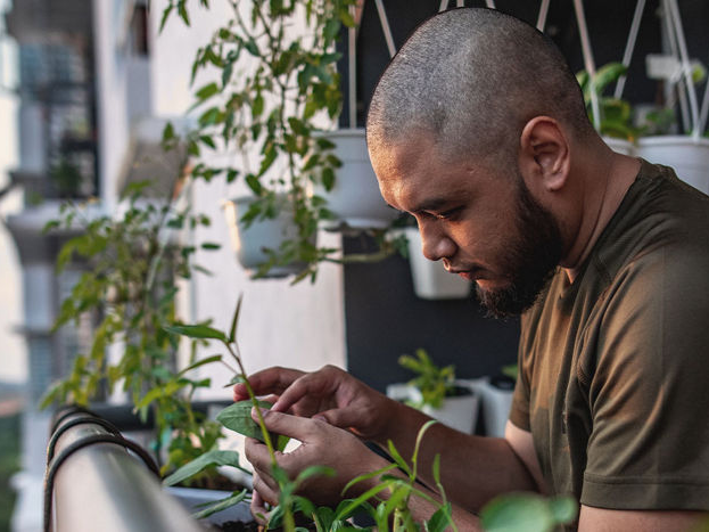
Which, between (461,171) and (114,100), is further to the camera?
(114,100)

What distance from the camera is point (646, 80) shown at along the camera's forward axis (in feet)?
5.65

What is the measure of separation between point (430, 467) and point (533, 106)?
0.51m

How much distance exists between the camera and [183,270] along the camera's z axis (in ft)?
5.06

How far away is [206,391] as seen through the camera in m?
2.97

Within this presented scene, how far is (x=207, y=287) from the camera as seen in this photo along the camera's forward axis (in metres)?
3.29

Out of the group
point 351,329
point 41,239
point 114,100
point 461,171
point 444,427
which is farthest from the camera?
point 41,239

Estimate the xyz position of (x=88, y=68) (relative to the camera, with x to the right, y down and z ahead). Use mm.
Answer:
(-2724, -2017, 8576)

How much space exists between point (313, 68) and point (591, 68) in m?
0.48

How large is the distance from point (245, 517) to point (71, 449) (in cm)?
46

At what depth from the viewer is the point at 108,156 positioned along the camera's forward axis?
21.9 ft

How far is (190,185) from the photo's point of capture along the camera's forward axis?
5.31 feet

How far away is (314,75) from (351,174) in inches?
6.2

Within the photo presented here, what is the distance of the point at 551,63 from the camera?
904 mm

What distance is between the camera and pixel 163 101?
391 centimetres

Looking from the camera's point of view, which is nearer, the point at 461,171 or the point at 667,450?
the point at 667,450

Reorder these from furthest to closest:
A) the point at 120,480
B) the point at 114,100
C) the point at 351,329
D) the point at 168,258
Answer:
the point at 114,100
the point at 168,258
the point at 351,329
the point at 120,480

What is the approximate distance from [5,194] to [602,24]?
19.3ft

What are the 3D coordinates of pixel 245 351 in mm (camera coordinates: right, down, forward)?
(-348, 273, 2669)

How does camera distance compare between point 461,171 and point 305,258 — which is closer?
point 461,171

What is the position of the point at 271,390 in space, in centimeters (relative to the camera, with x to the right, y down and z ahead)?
(-10, 15, 103)

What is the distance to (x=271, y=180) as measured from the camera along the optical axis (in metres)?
1.40

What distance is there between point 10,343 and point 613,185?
8.75 meters
